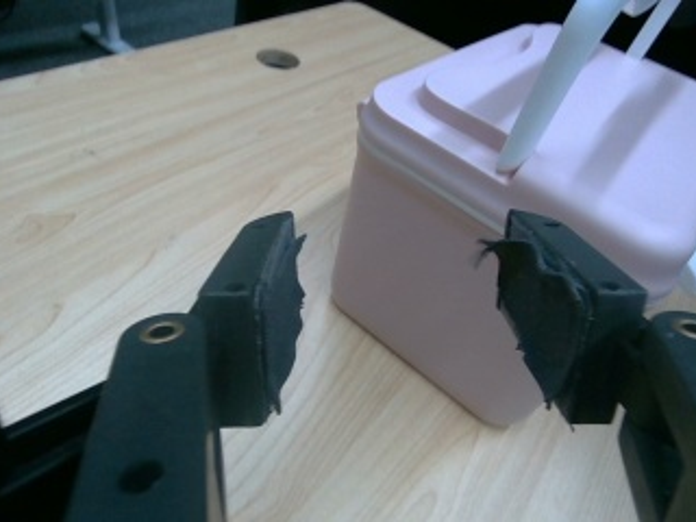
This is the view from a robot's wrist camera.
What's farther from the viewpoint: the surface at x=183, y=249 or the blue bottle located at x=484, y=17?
not in frame
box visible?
yes
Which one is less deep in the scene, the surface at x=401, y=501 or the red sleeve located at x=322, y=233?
no red sleeve visible
